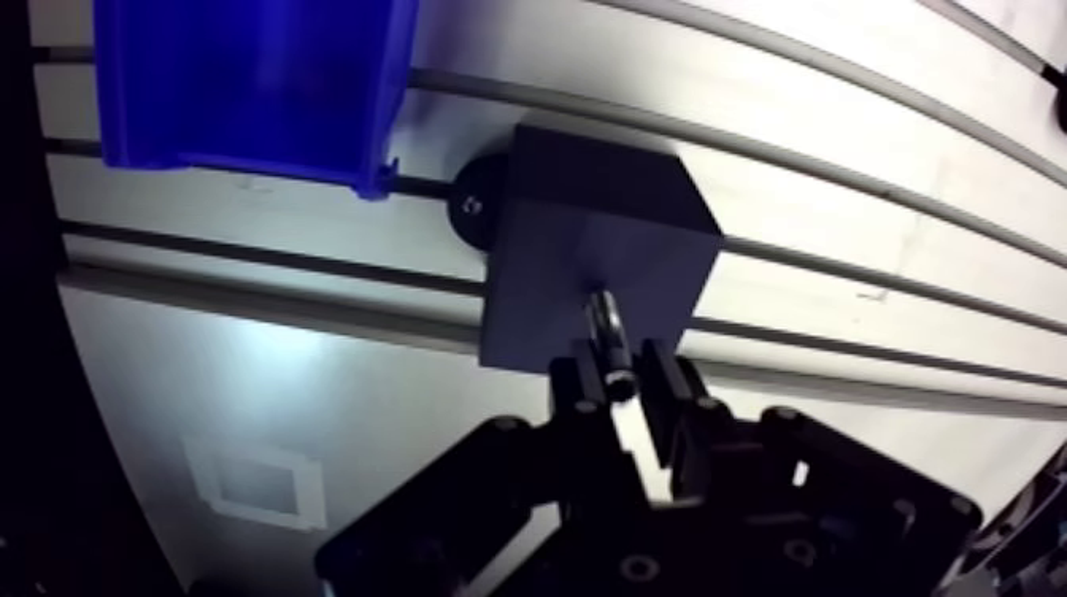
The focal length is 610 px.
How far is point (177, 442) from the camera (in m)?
0.359
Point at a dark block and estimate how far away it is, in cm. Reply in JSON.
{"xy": [608, 226], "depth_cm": 19.9}
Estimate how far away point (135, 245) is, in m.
0.282
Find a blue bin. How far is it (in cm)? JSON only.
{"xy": [250, 83], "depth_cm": 23.1}
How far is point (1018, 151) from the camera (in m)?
0.247
